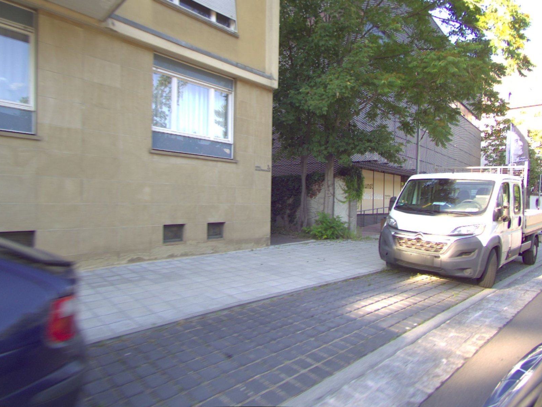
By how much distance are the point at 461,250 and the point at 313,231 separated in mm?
6098

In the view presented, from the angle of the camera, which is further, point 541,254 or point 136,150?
point 541,254

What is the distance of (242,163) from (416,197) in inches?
176

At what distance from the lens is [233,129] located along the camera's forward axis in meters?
8.92

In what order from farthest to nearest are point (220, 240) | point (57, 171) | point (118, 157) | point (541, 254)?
point (541, 254) > point (220, 240) > point (118, 157) > point (57, 171)

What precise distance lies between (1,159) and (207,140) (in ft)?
14.0

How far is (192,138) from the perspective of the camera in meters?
8.05

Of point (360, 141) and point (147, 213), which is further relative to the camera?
point (360, 141)

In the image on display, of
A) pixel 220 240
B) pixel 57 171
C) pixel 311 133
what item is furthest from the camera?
pixel 311 133

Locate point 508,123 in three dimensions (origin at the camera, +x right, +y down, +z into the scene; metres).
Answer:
(29.37, -9.49, 43.18)

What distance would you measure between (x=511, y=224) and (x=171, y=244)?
7190 millimetres

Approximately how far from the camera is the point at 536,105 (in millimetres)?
48232

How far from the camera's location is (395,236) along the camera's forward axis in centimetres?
690

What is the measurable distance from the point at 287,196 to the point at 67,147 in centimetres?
925

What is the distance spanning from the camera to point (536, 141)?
131 feet

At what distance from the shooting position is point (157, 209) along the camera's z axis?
7287 mm

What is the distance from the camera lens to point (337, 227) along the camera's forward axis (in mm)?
11749

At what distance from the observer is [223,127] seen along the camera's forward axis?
29.8ft

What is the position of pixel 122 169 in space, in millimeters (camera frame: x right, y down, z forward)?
(-3032, -668, 6689)

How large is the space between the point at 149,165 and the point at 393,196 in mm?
5588

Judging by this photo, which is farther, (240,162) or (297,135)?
(297,135)

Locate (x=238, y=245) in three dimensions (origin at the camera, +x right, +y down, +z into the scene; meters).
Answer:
(-0.89, 1.07, 9.00)

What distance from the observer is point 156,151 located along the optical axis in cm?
721
